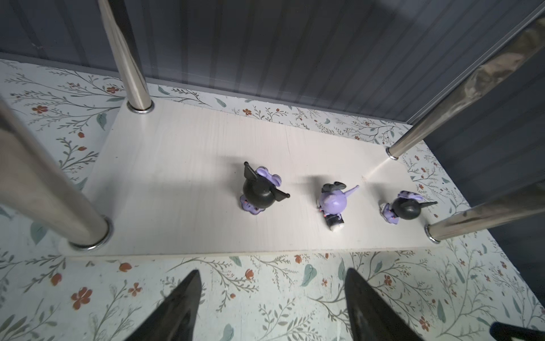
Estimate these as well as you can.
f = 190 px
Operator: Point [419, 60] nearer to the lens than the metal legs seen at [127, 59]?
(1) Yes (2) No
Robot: (2)
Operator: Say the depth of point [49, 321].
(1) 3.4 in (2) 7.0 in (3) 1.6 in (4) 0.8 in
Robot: (2)
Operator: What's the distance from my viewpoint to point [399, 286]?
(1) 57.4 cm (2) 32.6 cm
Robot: (2)
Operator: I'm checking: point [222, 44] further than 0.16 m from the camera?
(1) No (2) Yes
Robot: (2)
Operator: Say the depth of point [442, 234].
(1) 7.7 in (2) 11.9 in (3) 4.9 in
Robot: (2)
